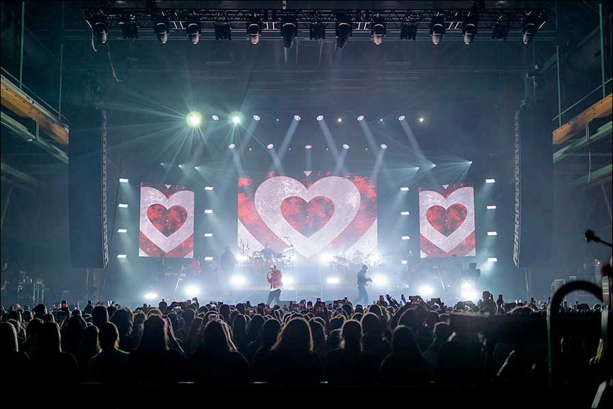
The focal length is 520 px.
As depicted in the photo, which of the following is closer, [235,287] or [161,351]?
[161,351]

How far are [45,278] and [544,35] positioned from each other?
19.9 m

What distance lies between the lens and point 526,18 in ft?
43.9

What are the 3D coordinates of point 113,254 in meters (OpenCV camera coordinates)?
(-7.97, 2.07, 21.62)

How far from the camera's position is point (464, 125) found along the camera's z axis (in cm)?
2245

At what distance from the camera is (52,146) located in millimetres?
16984

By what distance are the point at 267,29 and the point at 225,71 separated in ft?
16.8

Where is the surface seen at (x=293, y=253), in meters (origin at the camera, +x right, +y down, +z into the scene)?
(-0.60, 2.20, 23.62)

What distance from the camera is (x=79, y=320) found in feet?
19.6

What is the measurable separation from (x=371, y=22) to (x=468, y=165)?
37.2 ft

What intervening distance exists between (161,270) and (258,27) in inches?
462

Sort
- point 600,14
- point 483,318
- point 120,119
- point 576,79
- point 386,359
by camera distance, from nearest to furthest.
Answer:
1. point 483,318
2. point 386,359
3. point 600,14
4. point 576,79
5. point 120,119

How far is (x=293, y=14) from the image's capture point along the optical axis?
13547 millimetres

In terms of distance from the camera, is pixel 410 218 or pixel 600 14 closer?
pixel 600 14

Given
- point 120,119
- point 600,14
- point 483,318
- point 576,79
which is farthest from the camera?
point 120,119

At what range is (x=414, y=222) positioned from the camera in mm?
23969

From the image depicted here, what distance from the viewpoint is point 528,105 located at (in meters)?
14.7

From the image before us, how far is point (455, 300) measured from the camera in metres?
20.7

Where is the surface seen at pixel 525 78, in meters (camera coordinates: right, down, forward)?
(7.33, -4.21, 17.47)

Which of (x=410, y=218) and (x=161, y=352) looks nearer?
(x=161, y=352)

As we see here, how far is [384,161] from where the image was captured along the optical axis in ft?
79.9

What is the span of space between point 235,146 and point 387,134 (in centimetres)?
692

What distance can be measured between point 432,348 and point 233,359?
232 cm
